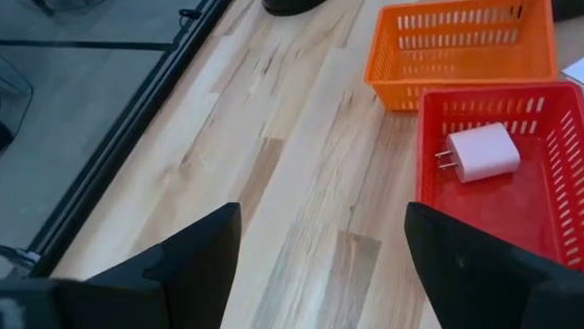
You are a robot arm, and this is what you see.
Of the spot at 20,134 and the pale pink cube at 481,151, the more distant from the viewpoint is the spot at 20,134.
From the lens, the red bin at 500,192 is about twenty-nine centimetres away.
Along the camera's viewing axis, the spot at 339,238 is thirty-one centimetres out.
